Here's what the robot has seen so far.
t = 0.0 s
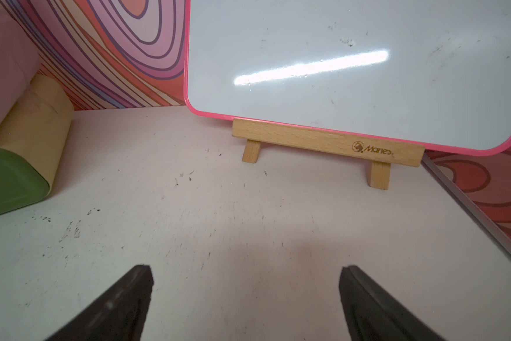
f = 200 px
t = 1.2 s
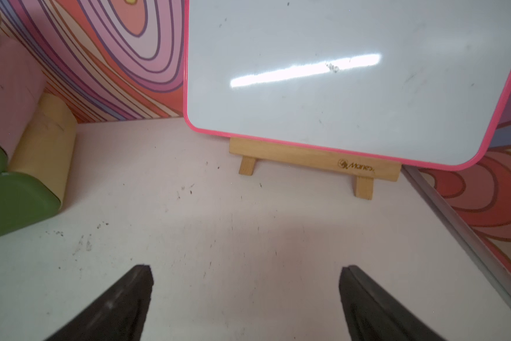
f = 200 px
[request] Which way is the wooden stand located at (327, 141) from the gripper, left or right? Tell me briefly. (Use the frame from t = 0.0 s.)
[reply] Right.
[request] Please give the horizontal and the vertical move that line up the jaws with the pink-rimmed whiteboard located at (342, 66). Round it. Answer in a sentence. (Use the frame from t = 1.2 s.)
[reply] The move is 4 inches to the right and 3 inches up.
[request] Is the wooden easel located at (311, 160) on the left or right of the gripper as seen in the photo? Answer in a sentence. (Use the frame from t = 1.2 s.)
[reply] That's right.
